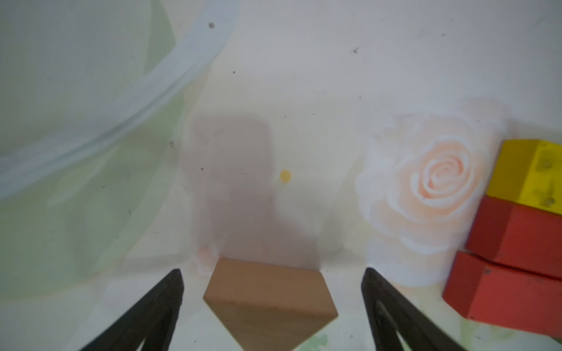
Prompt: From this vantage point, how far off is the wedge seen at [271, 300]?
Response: 8.7 centimetres

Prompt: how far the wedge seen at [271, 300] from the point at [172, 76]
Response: 11.1 centimetres

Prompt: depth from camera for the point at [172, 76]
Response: 9.9 centimetres

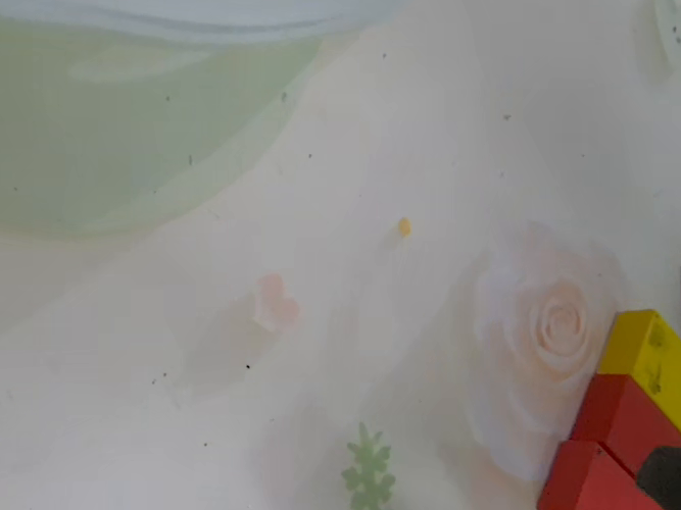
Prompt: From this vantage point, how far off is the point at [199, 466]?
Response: 19.1 centimetres

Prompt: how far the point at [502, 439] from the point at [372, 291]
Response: 7.9 centimetres

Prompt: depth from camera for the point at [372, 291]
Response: 24.2 centimetres

